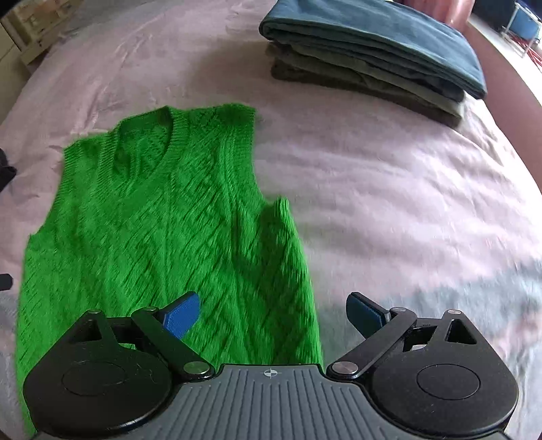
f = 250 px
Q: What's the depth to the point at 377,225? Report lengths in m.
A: It's 0.262m away.
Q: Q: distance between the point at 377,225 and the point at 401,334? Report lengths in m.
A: About 0.209m apart.
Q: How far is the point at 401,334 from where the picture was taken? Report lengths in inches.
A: Estimated at 2.8in.
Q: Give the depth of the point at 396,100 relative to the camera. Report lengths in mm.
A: Its depth is about 301mm.
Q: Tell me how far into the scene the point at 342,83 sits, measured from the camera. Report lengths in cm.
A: Close to 31.4cm.
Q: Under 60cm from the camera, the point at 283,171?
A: yes
